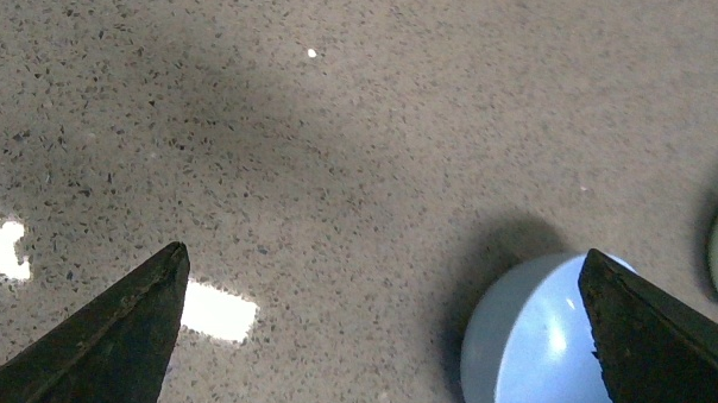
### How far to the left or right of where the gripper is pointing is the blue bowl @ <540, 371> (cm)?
Right 11.8 cm.

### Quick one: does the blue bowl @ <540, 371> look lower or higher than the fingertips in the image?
Lower.

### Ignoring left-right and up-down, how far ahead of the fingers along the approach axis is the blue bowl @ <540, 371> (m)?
0.116 m.

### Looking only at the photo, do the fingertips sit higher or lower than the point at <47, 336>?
Higher.

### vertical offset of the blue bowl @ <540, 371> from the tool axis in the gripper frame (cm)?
Down 18.8 cm.

